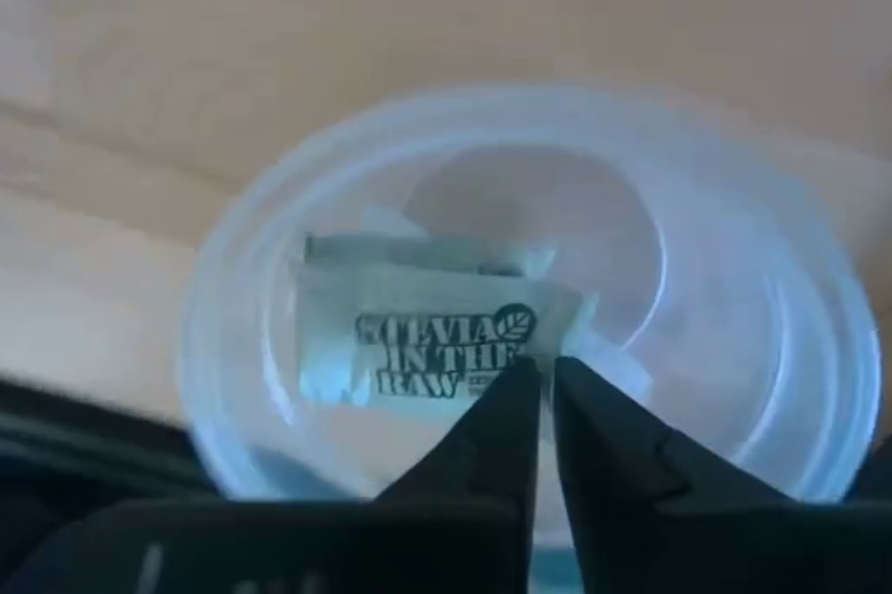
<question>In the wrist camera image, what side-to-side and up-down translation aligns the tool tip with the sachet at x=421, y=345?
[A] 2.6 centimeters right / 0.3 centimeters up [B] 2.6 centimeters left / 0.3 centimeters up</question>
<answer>[B] 2.6 centimeters left / 0.3 centimeters up</answer>
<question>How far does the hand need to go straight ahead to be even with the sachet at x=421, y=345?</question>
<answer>0.8 centimeters</answer>
